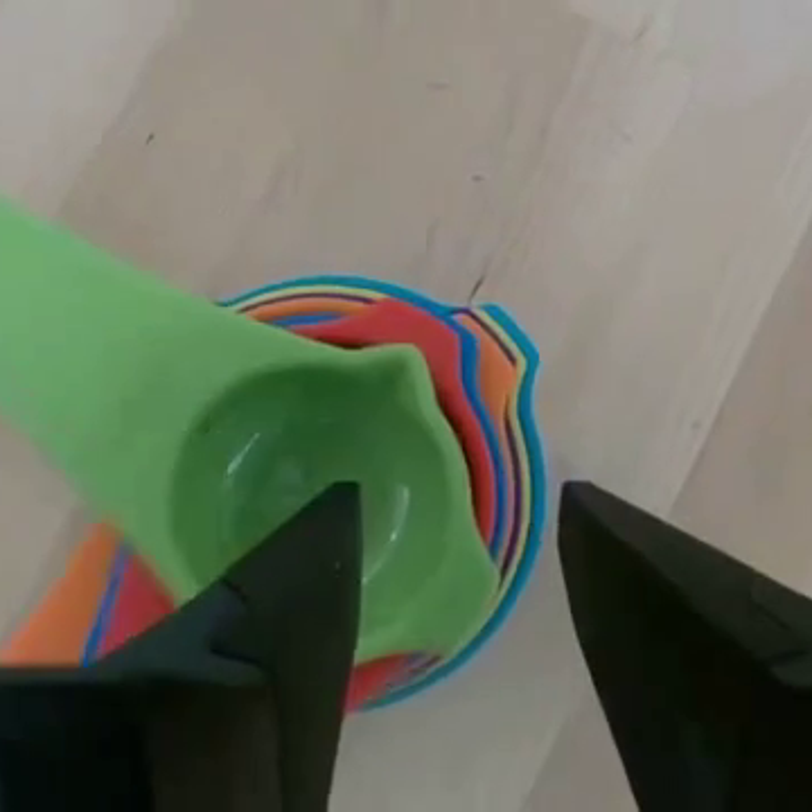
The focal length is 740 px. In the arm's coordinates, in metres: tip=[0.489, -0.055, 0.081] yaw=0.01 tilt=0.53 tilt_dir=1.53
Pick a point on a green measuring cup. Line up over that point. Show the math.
Green measuring cup: at (201, 416)
Spot straight below the gripper: (446, 531)
Error right in the picture ≈ -0.044 m
Error up in the picture ≈ 0.020 m
Picture right, in the arm's axes = (cos(yaw), sin(yaw)) = (cos(0.01), sin(0.01)) = (1.000, 0.010)
Picture up, in the arm's axes = (-sin(yaw), cos(yaw)) = (-0.010, 1.000)
Move = error right × picture right + error up × picture up = -0.044 × (1.000, 0.010) + 0.020 × (-0.010, 1.000) = (-0.044, 0.020) m
Target = tip + move = (0.489, -0.055) + (-0.044, 0.020) = (0.445, -0.035) m
Length of the move = √((-0.044)² + 0.020²) = 0.048 m
Lined up to begin with (within 0.02 m)? 0.048 ≥ 0.02, so no
